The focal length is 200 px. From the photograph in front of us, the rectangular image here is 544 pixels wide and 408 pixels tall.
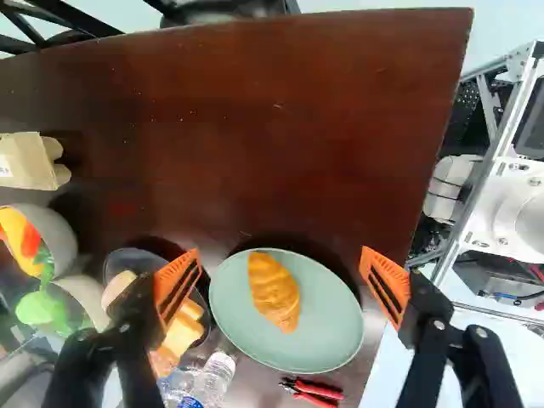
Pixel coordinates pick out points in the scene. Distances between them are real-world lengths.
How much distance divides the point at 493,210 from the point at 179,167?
21.94 inches

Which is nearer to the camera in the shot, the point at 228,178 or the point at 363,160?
the point at 363,160

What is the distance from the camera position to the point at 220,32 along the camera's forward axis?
0.220m

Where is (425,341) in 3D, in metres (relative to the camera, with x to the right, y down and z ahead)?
(0.070, 0.062, 0.096)

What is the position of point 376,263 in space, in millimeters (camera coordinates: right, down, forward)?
(72, 39, 151)

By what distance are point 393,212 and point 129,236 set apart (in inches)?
17.20

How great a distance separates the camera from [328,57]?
203mm

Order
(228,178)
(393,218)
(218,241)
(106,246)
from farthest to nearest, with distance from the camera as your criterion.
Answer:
1. (106,246)
2. (218,241)
3. (228,178)
4. (393,218)

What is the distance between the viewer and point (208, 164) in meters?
0.282

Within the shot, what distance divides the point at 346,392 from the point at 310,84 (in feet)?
1.640

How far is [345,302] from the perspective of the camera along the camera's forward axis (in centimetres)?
28.7

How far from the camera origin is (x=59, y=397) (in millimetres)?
74

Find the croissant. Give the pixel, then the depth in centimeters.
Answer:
(274, 291), 27.4 centimeters

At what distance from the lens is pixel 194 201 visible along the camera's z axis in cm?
31.1

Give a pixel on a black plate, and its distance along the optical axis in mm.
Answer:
(136,262), 384 mm

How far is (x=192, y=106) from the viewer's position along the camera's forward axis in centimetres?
25.9

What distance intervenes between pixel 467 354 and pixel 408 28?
25.2 cm

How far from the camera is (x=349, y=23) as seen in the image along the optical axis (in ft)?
0.620

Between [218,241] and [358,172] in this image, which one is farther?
[218,241]
